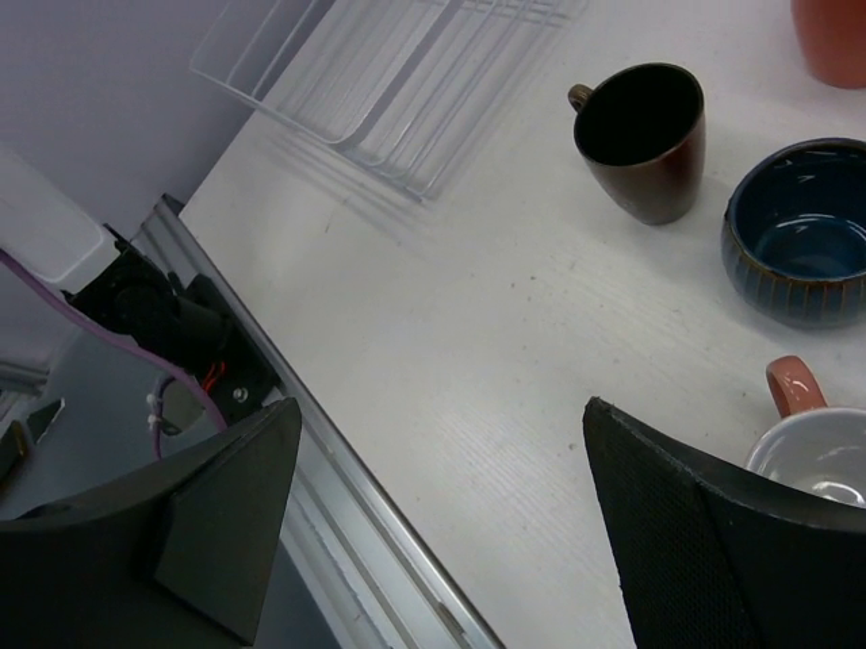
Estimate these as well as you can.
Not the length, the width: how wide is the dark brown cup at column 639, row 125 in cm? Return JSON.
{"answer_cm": 6}

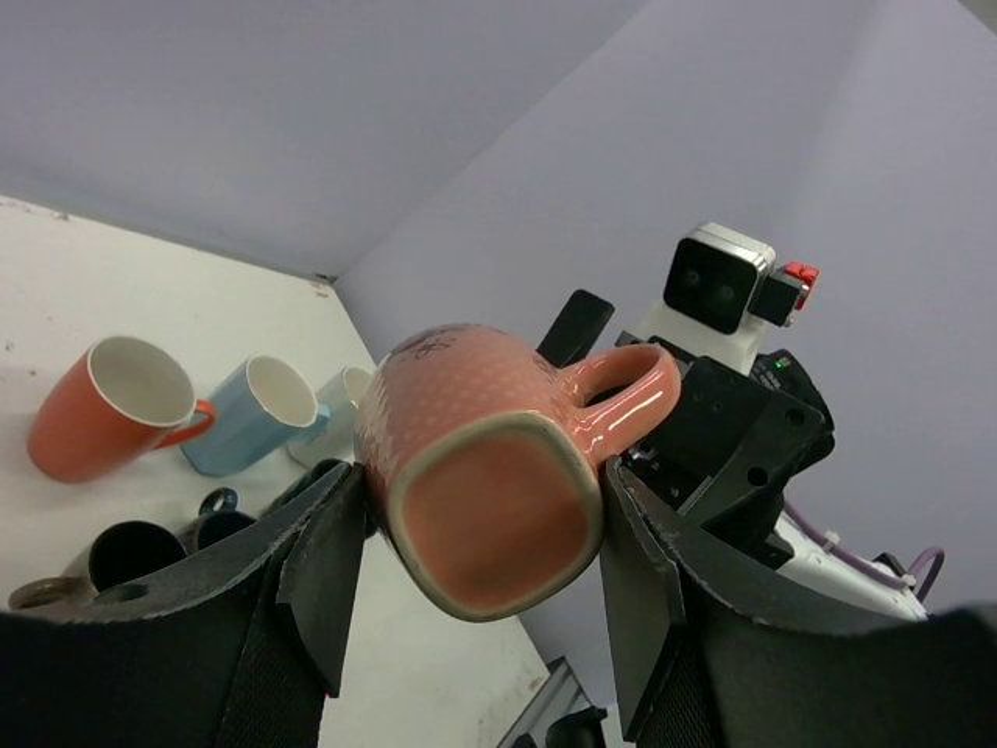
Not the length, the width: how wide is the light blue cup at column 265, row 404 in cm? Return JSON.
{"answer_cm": 7}

